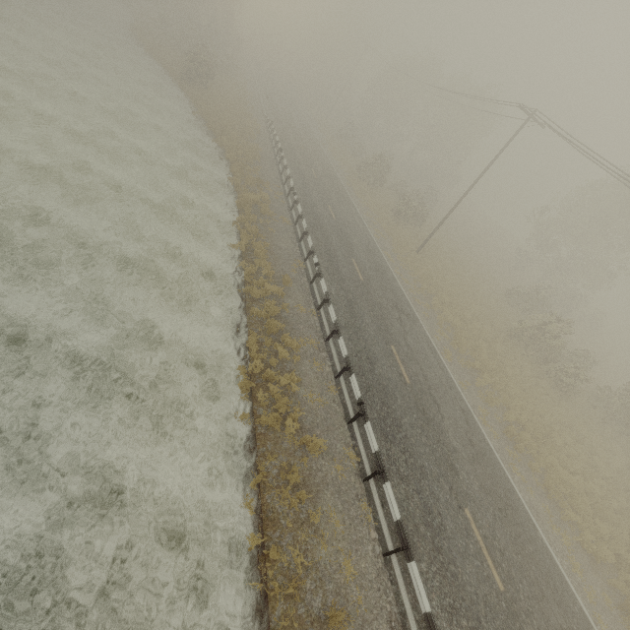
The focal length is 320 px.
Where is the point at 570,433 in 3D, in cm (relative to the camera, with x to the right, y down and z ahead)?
(1507, 700, 1858)

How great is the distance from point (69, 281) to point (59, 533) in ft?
27.0

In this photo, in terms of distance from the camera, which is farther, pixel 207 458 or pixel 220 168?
pixel 220 168

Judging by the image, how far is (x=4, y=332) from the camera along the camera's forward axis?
30.6 ft

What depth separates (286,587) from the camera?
25.3 feet

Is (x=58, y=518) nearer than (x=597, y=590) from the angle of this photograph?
Yes

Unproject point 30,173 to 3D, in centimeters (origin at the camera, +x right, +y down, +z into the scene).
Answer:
(-1313, -651, 1451)

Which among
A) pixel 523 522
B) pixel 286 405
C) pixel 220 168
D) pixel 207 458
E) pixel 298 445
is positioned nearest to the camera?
pixel 207 458

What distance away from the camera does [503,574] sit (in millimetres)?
10086

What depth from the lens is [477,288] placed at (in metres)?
28.7

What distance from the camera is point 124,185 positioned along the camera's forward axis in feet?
55.8

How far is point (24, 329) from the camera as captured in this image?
31.6 feet

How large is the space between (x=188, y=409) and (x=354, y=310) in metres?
9.74

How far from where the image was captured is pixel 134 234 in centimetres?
1468

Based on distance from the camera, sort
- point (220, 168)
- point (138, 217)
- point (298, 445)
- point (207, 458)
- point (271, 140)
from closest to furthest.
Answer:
point (207, 458) < point (298, 445) < point (138, 217) < point (220, 168) < point (271, 140)

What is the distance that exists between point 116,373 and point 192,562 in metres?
5.77

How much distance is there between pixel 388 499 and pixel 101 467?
812 cm

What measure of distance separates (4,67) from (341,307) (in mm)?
26233

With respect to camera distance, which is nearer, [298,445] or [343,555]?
[343,555]
